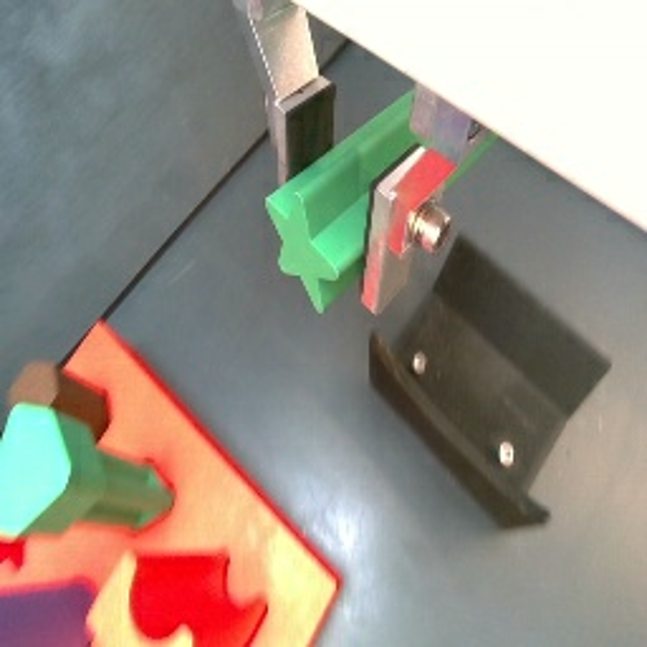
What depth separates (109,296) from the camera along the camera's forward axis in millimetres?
356

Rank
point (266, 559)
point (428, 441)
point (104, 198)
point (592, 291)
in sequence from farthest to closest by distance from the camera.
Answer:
point (104, 198)
point (592, 291)
point (428, 441)
point (266, 559)

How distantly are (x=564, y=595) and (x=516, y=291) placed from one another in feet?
0.500

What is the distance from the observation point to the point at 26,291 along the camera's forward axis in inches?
12.93

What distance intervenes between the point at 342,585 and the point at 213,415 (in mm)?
138

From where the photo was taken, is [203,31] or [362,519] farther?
[203,31]

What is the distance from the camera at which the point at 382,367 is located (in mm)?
255

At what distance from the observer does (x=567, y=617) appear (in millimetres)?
250

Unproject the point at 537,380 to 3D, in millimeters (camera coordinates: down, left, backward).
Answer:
(29, -160, -284)

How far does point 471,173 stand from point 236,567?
12.15 inches

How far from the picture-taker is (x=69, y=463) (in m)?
0.165

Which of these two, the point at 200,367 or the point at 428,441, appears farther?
the point at 200,367

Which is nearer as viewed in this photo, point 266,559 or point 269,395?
point 266,559

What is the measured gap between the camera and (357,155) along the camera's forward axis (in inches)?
5.51

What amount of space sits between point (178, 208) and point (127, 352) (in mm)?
121

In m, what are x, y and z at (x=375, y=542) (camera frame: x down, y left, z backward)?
(0.114, -0.042, -0.278)

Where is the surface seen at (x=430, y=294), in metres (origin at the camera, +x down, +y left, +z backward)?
(-0.019, -0.093, -0.320)

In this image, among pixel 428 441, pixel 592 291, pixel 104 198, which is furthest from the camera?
pixel 104 198

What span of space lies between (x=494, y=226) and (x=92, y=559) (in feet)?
1.168

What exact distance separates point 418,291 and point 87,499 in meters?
0.255

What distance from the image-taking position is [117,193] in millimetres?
346

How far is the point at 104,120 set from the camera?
33.3 centimetres

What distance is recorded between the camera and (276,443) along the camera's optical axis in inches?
12.15
